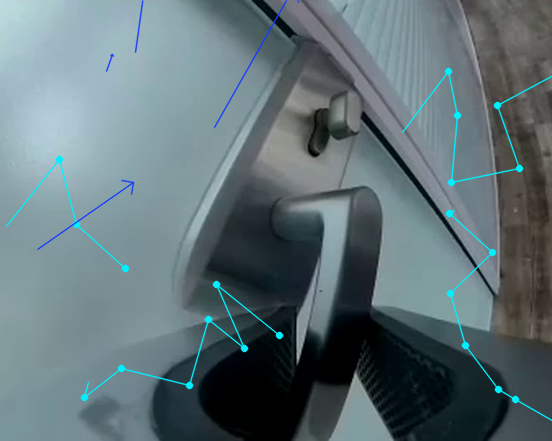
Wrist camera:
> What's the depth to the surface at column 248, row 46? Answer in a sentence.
The image puts the surface at column 248, row 46 at a depth of 14 cm.
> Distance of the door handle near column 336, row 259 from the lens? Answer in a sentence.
The estimated depth of the door handle near column 336, row 259 from the camera is 9 cm.
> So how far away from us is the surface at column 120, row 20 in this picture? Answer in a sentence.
The distance from the camera to the surface at column 120, row 20 is 10 cm.
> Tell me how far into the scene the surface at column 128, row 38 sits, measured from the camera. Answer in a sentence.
The camera sees the surface at column 128, row 38 at a depth of 10 cm.
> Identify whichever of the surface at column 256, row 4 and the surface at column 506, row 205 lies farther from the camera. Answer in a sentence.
Measured from the camera, the farther of the surface at column 256, row 4 and the surface at column 506, row 205 is the surface at column 506, row 205.
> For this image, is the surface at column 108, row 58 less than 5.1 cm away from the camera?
No
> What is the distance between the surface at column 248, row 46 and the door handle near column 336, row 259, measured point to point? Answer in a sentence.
The distance separating the surface at column 248, row 46 and the door handle near column 336, row 259 is roughly 15 cm.
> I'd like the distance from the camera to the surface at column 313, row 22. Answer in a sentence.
In camera coordinates, the surface at column 313, row 22 has a depth of 15 cm.
